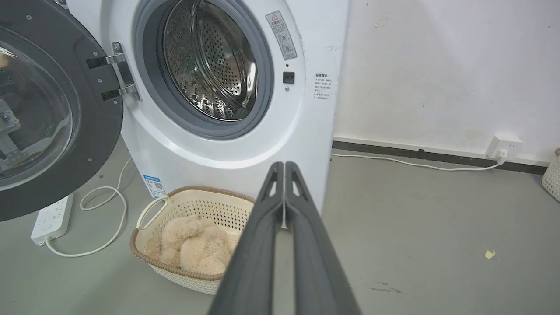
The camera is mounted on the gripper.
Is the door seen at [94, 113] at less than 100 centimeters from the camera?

yes

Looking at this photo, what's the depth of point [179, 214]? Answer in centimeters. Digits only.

66.1

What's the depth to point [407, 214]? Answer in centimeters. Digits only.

74.1

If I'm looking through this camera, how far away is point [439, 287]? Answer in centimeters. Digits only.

54.0

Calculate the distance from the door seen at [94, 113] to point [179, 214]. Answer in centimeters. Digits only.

35.1

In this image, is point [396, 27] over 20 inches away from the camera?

yes

